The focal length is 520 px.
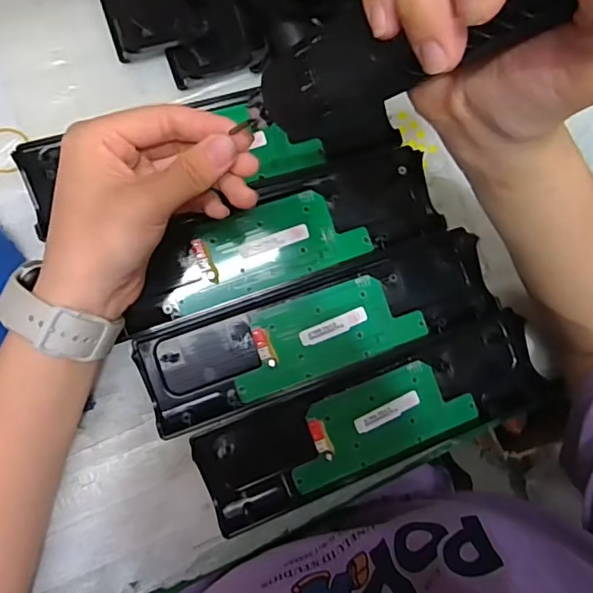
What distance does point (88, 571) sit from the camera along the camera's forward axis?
0.341 m

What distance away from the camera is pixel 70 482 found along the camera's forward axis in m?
0.338

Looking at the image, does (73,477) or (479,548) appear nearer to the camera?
(479,548)

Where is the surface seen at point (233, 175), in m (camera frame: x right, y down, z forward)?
(-0.033, -0.064, 0.282)

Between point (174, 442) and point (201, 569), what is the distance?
0.088 metres

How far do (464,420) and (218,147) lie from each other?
0.250 m

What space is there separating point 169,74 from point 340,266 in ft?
0.580

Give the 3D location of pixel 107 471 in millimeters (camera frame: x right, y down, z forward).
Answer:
(-122, 114, 341)

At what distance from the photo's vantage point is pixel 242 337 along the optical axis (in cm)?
36.2

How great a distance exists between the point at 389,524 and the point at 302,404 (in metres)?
0.093

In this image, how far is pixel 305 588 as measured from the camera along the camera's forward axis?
0.295 m

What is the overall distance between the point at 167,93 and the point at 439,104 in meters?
0.230

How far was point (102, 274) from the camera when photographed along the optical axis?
0.832ft

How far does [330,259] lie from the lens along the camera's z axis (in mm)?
365

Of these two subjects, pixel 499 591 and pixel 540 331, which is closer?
pixel 499 591

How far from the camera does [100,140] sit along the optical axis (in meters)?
0.257

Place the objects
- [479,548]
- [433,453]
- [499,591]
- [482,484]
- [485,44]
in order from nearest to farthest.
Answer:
1. [485,44]
2. [499,591]
3. [479,548]
4. [433,453]
5. [482,484]

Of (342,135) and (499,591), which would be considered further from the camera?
(342,135)

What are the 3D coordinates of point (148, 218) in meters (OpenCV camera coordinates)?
(-0.072, -0.038, 0.258)

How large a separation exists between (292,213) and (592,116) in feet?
0.817

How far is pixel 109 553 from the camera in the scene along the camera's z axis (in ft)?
1.123

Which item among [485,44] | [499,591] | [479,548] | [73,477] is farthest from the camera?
[73,477]

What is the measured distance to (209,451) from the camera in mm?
351
